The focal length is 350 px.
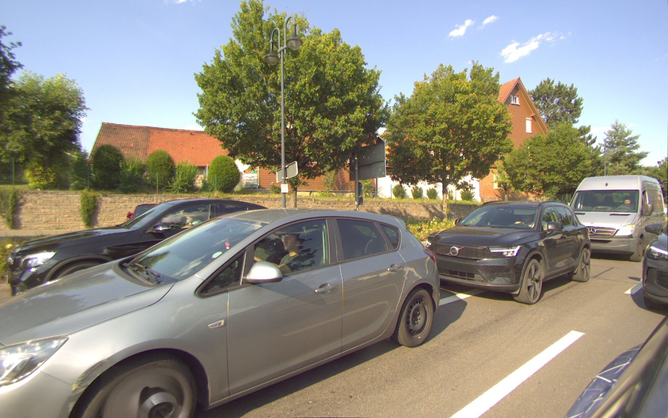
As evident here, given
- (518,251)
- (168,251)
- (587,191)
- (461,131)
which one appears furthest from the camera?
(461,131)

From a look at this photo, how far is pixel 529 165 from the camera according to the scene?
78.0ft

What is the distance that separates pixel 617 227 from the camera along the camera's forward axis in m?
9.86

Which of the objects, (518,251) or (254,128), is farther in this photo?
(254,128)

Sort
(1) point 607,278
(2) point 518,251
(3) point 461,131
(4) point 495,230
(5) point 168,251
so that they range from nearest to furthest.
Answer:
1. (5) point 168,251
2. (2) point 518,251
3. (4) point 495,230
4. (1) point 607,278
5. (3) point 461,131

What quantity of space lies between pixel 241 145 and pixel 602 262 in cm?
1217

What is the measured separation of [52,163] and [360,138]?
18.1m

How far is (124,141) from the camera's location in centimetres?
3722

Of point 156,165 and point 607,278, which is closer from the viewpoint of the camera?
point 607,278

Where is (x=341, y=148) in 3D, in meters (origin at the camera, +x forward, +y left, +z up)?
(12.38, -0.43, 1.95)

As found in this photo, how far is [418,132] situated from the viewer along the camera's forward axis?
16684 millimetres

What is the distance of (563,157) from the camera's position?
22756 mm

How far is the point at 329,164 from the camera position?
13.3 metres

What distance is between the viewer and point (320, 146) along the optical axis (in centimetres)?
1432

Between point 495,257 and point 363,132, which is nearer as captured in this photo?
point 495,257

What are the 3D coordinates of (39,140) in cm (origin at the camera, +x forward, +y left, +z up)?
(1820, 1529, 326)

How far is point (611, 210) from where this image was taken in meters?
10.4

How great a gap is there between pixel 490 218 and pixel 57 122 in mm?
21580

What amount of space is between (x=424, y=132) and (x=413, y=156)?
10.4 ft

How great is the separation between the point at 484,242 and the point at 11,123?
68.3 feet

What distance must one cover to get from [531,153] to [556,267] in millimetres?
21598

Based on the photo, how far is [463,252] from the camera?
18.3ft

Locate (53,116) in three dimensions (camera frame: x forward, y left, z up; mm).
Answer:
(16744, 13407, 4146)
